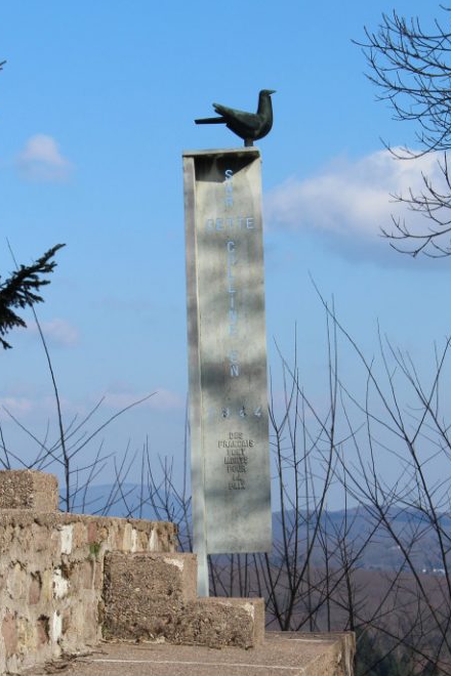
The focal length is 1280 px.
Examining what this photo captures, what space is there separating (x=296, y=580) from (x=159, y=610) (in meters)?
3.40

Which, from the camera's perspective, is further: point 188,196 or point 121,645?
point 188,196

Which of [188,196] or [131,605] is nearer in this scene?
[131,605]

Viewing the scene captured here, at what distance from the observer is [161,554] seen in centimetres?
502

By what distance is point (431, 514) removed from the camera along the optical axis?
8.17m

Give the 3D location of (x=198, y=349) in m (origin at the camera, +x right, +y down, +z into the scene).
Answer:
(-0.14, 0.06, 6.73)

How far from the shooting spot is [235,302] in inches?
267

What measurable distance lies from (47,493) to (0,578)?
703 mm

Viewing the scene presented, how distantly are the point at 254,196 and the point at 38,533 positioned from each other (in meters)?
3.19

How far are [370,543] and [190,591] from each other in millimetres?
3223

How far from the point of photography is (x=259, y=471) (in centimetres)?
664

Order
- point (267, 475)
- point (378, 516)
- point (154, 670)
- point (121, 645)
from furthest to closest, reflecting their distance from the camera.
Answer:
point (378, 516) → point (267, 475) → point (121, 645) → point (154, 670)

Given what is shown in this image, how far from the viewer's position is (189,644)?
4.93 metres

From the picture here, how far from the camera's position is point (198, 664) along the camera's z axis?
168 inches

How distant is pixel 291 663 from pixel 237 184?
9.93 feet

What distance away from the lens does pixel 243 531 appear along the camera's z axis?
21.9 ft

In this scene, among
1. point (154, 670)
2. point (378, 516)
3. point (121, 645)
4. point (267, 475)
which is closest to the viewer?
point (154, 670)

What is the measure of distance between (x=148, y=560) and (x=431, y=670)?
4097 mm

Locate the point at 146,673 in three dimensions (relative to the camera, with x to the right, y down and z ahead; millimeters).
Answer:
(-241, 1020, 3897)

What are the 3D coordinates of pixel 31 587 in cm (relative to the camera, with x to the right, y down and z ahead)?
(-60, 77, 396)

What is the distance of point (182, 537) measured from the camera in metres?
9.02

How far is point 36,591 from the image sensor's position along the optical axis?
13.2 feet

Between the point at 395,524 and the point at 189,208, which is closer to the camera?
the point at 189,208
